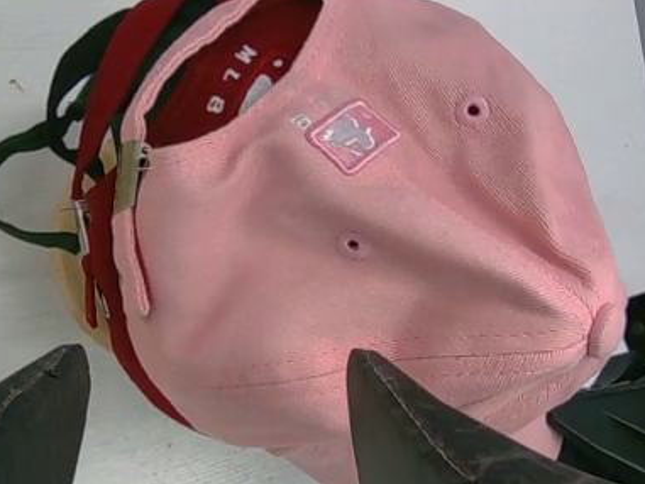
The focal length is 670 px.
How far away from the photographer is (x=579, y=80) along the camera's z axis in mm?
649

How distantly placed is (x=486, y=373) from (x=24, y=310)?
0.938ft

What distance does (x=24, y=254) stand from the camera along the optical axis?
0.376m

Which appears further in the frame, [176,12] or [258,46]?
[176,12]

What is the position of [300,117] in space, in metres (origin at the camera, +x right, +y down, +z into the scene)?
(-0.007, -0.036, 0.197)

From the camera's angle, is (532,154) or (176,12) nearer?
(532,154)

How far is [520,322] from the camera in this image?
0.625 feet

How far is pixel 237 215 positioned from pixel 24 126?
0.822 ft

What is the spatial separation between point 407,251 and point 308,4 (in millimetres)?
89

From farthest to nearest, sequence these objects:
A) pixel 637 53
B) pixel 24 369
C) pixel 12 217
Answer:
pixel 637 53 → pixel 12 217 → pixel 24 369

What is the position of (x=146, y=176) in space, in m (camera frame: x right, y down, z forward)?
(-0.052, -0.019, 0.192)

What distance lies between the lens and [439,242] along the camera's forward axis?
0.620 ft

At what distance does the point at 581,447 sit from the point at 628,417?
34 millimetres

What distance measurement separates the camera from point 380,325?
19.7 cm

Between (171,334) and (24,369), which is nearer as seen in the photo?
(24,369)

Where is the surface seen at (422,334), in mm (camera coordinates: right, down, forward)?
(28, 27, 196)

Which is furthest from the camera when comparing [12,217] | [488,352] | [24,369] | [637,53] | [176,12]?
[637,53]

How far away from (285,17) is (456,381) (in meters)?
0.124

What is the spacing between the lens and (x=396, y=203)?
191mm

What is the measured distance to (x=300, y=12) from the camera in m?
0.219

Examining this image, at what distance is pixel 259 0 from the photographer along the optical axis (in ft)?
0.713

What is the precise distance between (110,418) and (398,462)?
0.333 m

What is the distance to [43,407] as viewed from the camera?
11.1cm
